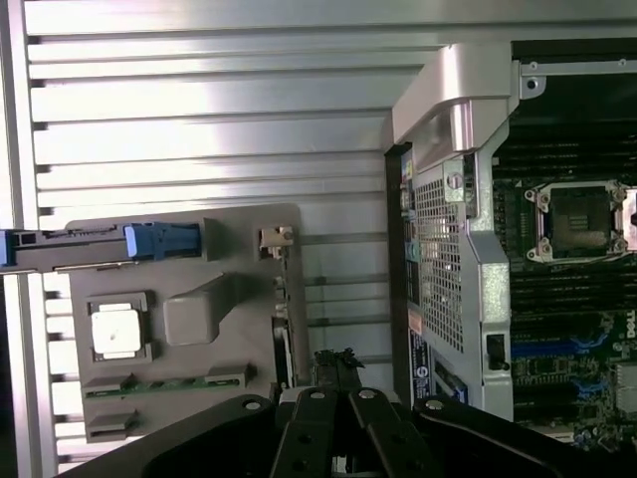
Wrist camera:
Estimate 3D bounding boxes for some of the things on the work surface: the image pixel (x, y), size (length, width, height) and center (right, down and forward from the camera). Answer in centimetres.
silver computer case: [454, 115], [20.1, 4.6, 16.7], [9.3, -0.4, 29.2] cm

